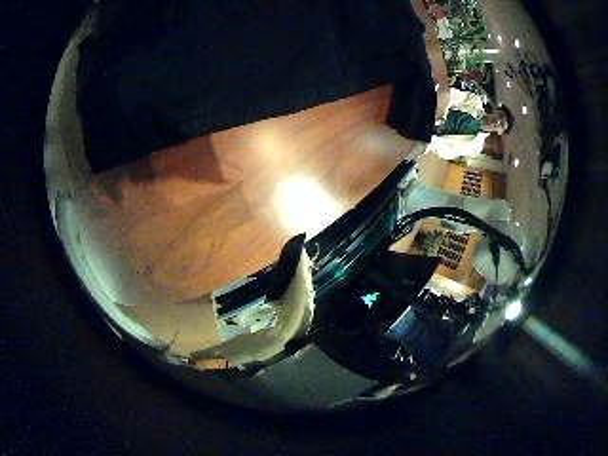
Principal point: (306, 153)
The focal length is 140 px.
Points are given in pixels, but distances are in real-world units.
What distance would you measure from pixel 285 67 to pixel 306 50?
2.1 centimetres

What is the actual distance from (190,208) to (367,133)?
16.2cm

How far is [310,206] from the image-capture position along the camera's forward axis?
0.117 metres

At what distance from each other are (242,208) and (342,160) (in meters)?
0.091

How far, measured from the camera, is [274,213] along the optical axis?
0.100 meters

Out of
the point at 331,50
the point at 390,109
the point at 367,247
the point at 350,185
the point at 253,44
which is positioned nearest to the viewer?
the point at 253,44

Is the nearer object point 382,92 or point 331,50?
point 331,50

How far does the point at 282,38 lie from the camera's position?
75mm

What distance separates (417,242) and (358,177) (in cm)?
492.1

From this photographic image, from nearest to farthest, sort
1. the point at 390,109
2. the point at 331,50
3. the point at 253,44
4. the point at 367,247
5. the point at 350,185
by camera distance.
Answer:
the point at 253,44
the point at 331,50
the point at 350,185
the point at 390,109
the point at 367,247

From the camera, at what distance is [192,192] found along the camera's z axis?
0.231ft

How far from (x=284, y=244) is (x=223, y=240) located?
0.050m

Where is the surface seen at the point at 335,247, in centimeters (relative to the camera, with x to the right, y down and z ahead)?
(5.2, 16.9, 22.7)

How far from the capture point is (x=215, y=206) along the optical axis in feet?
0.257

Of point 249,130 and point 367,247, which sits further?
point 367,247

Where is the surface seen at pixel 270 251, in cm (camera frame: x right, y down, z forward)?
(-2.9, 8.1, 10.3)

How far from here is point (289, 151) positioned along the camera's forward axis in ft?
0.328

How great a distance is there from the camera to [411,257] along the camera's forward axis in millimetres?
294

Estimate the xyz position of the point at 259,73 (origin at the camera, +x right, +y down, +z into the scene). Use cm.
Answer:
(-2.7, -4.7, 7.5)

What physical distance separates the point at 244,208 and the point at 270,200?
0.019 meters

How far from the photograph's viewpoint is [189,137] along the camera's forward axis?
66 mm

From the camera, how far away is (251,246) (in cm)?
9.4

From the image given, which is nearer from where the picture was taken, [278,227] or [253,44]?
[253,44]
